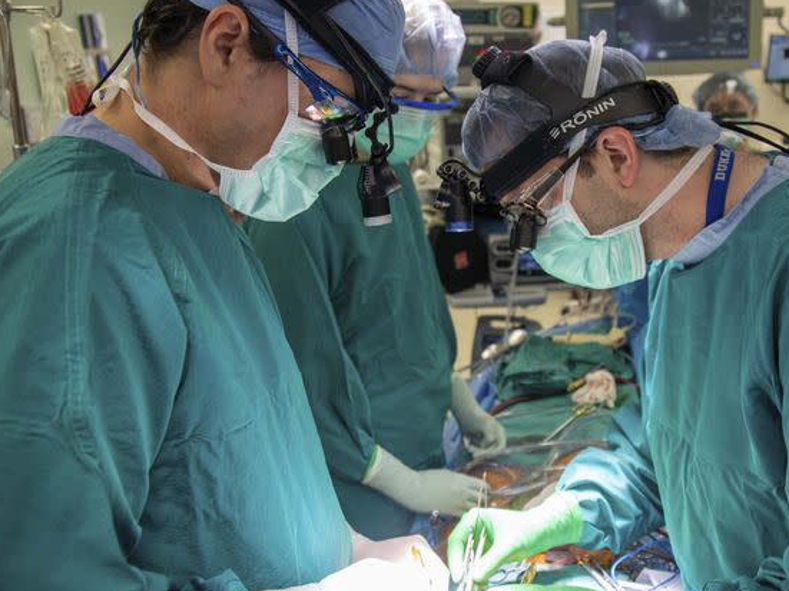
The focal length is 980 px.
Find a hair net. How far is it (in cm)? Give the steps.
Pixel: (569, 67)
Edges: (468, 110), (706, 113)
Apparent size = √((706 - 468)² + (113 - 110)²) = 238 px
True size ≈ 28.1 cm
Depth = focal length × true size / apparent size = 980 × 28.1 / 238 = 115.7 cm
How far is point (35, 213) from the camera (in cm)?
87.7
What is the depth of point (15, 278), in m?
0.85
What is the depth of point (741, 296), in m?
1.09
